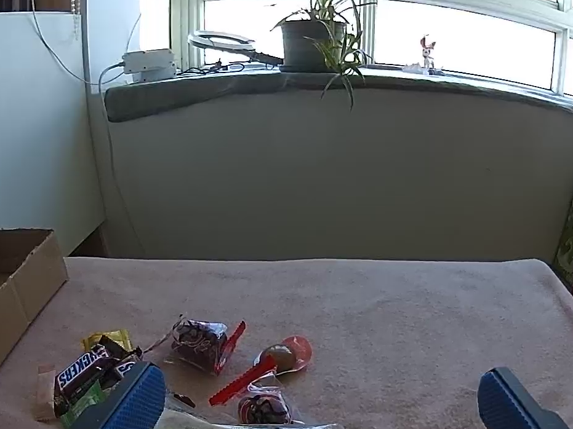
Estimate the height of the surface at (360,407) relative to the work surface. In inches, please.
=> 0.0in
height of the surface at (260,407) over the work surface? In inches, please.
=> 0.9in
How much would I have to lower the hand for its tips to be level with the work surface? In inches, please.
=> 4.7in
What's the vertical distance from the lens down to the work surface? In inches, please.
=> 8.5in
